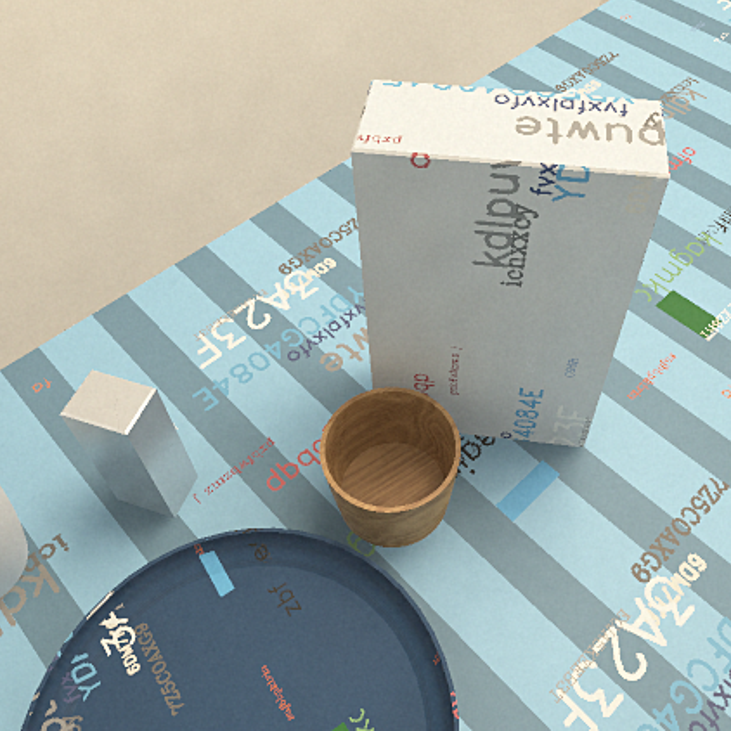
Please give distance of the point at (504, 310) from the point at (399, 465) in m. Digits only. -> 0.08
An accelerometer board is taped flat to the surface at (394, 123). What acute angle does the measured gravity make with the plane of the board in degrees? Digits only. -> 90
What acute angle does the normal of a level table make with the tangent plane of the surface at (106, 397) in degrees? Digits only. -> 90
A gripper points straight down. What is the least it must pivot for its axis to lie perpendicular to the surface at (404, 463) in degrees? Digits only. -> 0
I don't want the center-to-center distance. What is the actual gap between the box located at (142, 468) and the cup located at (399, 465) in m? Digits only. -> 0.05
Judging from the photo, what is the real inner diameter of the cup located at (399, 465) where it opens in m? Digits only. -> 0.05
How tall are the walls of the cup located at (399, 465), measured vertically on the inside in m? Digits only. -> 0.03
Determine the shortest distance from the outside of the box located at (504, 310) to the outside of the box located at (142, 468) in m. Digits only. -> 0.07
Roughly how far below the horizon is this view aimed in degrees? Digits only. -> 55
